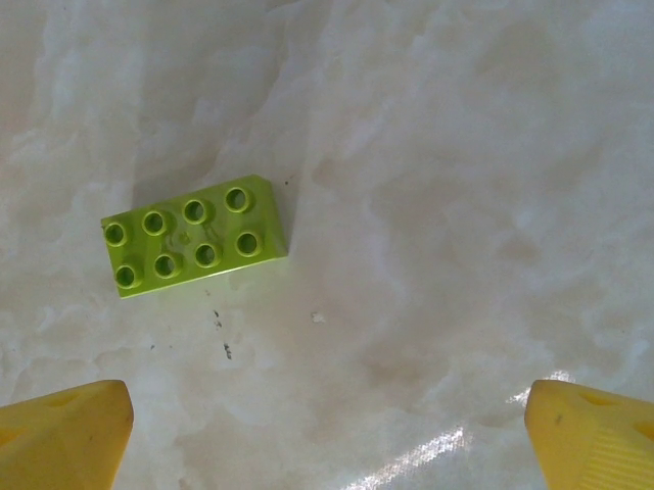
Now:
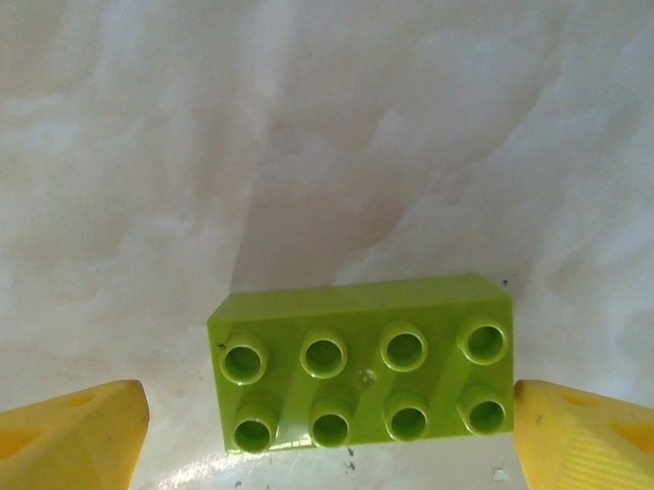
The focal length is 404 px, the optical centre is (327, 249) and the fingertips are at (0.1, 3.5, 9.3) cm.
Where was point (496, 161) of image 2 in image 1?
[264, 112]
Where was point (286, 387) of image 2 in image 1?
[145, 251]
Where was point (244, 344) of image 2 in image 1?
[114, 223]
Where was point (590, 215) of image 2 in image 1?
[329, 129]
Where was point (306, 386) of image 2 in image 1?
[154, 248]
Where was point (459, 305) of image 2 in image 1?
[223, 184]
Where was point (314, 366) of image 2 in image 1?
[150, 230]
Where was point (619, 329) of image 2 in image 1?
[368, 199]
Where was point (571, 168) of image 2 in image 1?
[310, 105]
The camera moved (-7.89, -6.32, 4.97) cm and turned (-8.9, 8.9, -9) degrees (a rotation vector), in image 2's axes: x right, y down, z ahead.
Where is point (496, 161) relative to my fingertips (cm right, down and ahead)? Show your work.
Match in image 1: (264, 112)
Lens distortion: small
Corrected for the turn = (264, 112) rotated by (8.9, -8.9, 9) degrees = (221, 17)
Disparity in x = 221 - 496 = -275 px
Pixels from centre = 221 - 327 = -106 px
Depth = (focal length * move right - pixels from centre * move ahead) / disparity = (404 * (-7.89) - (-106) * 4.97) / (-275) = (-3187.56 - (-526.82)) / (-275) = -2660.74 / (-275) = 9.7 cm
Right of the camera = (x - centre x) * depth / focal length = (496 - 327) * 9.7 / 404 = 4.1 cm
Down from the camera = (y - centre y) * depth / focal length = (161 - 249) * 9.7 / 404 = -2.1 cm
From the fingertips = (right, down, depth) - fingertips = (4.1, -2.1, 9.7) - (0.1, 3.5, 9.3) = (4.0, -5.6, 0.4) cm
Between the fingers? no
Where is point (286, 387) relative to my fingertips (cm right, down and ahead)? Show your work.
Match in image 1: (145, 251)
Lens distortion: small
Corrected for the turn = (145, 251) rotated by (8.9, -8.9, 9) degrees = (66, 148)
Disparity in y = 148 - 387 = -239 px
Pixels from centre = 148 - 249 = -101 px
Depth = (focal length * move down - pixels from centre * move ahead) / disparity = (404 * (-6.32) - (-101) * 4.97) / (-239) = (-2553.28 - (-501.97)) / (-239) = -2051.31 / (-239) = 8.6 cm
Right of the camera = (x - centre x) * depth / focal length = (286 - 327) * 8.6 / 404 = -0.9 cm
Down from the camera = (y - centre y) * depth / focal length = (387 - 249) * 8.6 / 404 = 2.9 cm
From the fingertips = (right, down, depth) - fingertips = (-0.9, 2.9, 8.6) - (0.1, 3.5, 9.3) = (-1.0, -0.6, -0.7) cm
Between the fingers? yes
